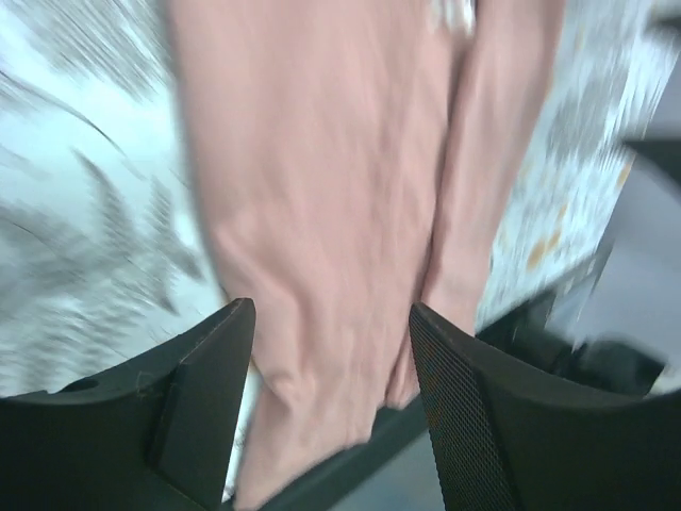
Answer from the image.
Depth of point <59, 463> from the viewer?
5.2 centimetres
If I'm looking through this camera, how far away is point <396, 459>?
45.2 centimetres
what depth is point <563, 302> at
62.8 centimetres
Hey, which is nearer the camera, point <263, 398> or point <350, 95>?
point <350, 95>
